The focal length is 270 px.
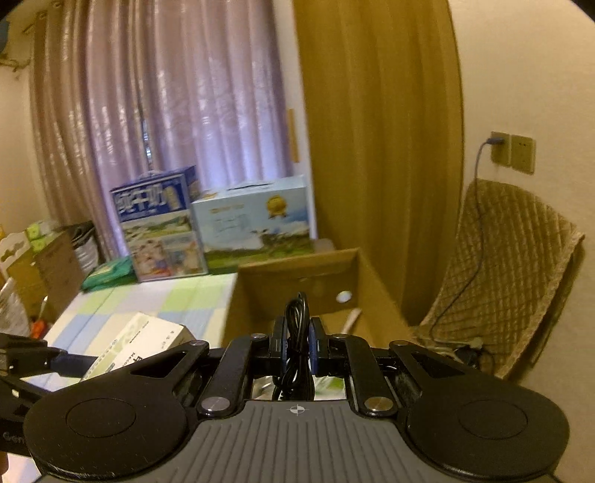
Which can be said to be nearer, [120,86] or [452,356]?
[452,356]

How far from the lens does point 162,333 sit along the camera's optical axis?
0.574 feet

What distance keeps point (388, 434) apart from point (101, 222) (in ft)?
6.388

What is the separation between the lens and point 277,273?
1.571 feet

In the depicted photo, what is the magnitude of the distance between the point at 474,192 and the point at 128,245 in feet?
3.172

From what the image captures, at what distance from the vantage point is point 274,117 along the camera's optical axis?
4.504ft

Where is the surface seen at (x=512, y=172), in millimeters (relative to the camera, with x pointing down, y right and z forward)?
(-218, 564, 537)

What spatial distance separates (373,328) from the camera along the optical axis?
43.6 cm

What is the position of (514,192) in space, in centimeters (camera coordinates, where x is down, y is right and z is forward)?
(-15.4, 52.7, 50.4)

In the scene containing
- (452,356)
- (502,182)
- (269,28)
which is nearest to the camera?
(502,182)

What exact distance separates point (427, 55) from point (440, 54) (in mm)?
51

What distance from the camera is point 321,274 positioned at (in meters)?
0.484

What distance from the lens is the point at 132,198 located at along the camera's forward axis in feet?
1.973

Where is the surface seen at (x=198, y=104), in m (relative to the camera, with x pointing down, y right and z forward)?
(-0.857, -0.545, 1.335)

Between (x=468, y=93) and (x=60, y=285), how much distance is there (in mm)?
1916

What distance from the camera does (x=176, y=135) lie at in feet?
4.567

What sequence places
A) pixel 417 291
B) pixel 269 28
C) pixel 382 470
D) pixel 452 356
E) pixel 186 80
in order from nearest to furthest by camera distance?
pixel 382 470
pixel 452 356
pixel 417 291
pixel 269 28
pixel 186 80

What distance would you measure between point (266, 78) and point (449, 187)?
109.2cm

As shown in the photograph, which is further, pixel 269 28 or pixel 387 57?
pixel 269 28

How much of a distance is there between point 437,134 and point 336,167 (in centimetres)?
34.3

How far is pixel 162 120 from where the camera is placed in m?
1.333

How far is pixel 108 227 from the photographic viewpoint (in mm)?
1531

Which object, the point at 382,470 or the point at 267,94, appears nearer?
the point at 382,470
